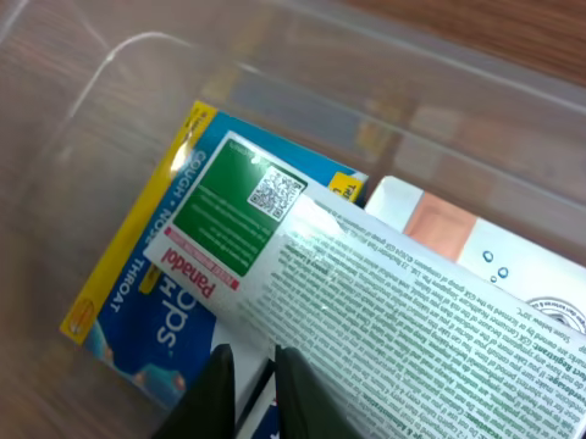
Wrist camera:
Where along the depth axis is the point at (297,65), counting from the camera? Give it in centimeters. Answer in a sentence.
The point at (297,65) sits about 21 centimeters away.
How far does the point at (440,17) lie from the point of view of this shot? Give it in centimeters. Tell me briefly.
21 centimeters, roughly.
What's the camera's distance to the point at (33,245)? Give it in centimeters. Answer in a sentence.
The point at (33,245) sits about 20 centimeters away.
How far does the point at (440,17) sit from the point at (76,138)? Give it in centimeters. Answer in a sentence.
That's roughly 20 centimeters.
